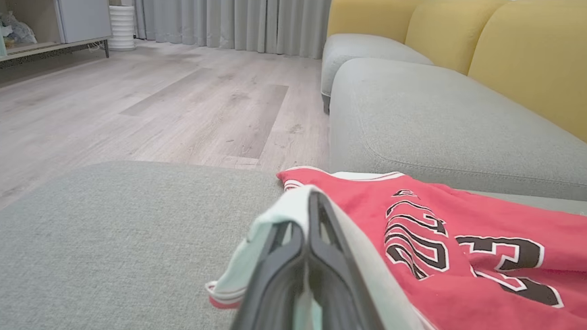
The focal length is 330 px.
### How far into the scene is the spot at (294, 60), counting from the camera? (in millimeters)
Depth: 3244 mm.

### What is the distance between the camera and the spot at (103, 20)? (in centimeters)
Somewhere near 245.4 cm.

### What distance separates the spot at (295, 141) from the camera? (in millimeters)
Maybe 1461 mm.

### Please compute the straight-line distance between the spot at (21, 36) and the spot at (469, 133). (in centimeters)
My estimate is 249.0 cm.

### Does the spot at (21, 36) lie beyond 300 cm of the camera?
No.

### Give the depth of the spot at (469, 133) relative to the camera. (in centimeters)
64.6 cm.

